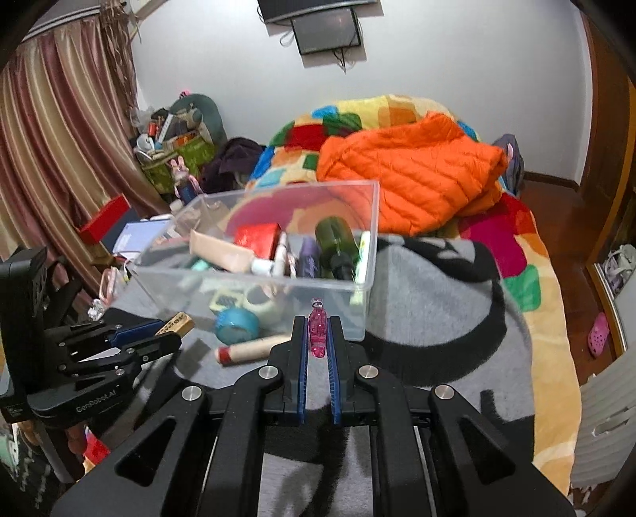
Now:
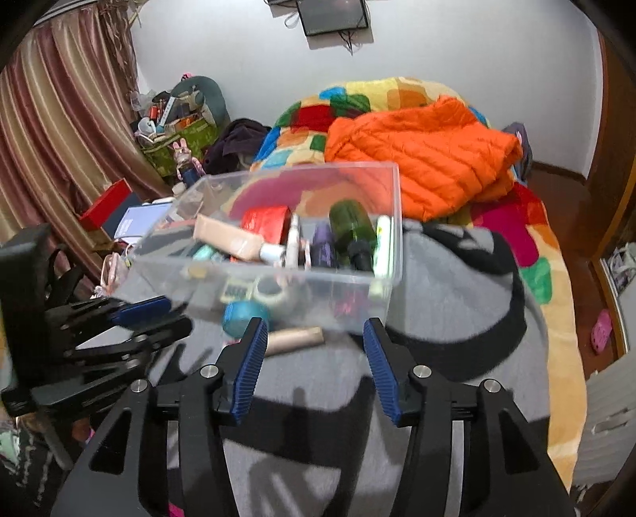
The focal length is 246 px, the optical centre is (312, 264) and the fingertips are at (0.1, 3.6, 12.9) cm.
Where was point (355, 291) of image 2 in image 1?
[336, 300]
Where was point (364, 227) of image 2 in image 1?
[347, 241]
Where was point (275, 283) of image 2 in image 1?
[263, 294]
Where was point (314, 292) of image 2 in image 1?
[300, 302]
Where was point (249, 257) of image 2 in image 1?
[240, 270]
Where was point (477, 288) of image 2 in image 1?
[457, 295]
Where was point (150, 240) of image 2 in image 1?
[148, 255]
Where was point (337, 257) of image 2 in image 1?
[321, 270]
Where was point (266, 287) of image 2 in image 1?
[254, 297]
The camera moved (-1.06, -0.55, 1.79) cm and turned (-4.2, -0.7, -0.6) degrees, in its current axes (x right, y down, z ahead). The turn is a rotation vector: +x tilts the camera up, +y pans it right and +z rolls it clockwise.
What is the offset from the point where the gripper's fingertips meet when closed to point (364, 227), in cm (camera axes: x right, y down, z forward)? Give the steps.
In image 1: (347, 241)
Lens distortion: too large to triangulate
Estimated depth ≈ 22.0 cm
Right of the camera = (x - centre x) × depth / focal length = (364 - 312) × 22.0 / 246 = 4.7 cm
Down from the camera = (y - centre y) × depth / focal length = (227 - 264) × 22.0 / 246 = -3.3 cm
From the fingertips = (right, down, depth) - fingertips = (4.7, -3.3, 22.0) - (0.1, 3.6, 12.9) = (4.6, -6.9, 9.1) cm
Is that point where the fingertips would close? no
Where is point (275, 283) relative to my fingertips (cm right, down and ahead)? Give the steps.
In image 1: (263, 294)
Lens distortion: too large to triangulate
Estimated depth ≈ 16.2 cm
Right of the camera = (x - centre x) × depth / focal length = (275 - 312) × 16.2 / 246 = -2.4 cm
Down from the camera = (y - centre y) × depth / focal length = (283 - 264) × 16.2 / 246 = 1.3 cm
From the fingertips = (right, down, depth) - fingertips = (-2.4, 1.3, 16.2) - (0.1, 3.6, 12.9) = (-2.5, -2.3, 3.3) cm
Is that point where the fingertips would close? no
